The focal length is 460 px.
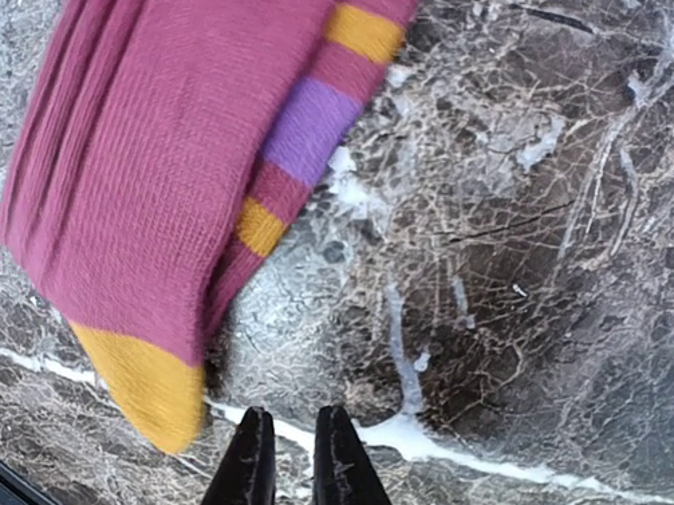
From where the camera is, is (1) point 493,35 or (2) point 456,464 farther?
(2) point 456,464

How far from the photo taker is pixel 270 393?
12.4 cm

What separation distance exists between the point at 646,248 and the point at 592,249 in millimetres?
16

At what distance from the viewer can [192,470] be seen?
0.443ft

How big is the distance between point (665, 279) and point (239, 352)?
117 millimetres

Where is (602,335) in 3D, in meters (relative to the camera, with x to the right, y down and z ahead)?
(0.069, 0.021, 0.105)

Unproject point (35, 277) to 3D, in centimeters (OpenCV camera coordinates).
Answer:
(-9.2, 0.8, 11.9)

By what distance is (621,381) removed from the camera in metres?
0.11

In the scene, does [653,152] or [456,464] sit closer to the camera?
[653,152]

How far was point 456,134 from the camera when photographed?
103 mm

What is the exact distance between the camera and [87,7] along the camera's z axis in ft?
0.34

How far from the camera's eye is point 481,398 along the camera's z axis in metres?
0.11

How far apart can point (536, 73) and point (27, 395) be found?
0.20 m

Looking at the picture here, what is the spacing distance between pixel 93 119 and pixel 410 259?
9.1 cm

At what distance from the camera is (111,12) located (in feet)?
0.34

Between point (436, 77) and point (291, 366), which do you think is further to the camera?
point (291, 366)

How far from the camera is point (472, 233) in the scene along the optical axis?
10.7cm

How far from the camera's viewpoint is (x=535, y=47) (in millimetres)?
95

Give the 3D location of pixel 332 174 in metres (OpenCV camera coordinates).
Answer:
(-0.001, -0.019, 0.109)

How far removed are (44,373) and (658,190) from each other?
20.1 cm
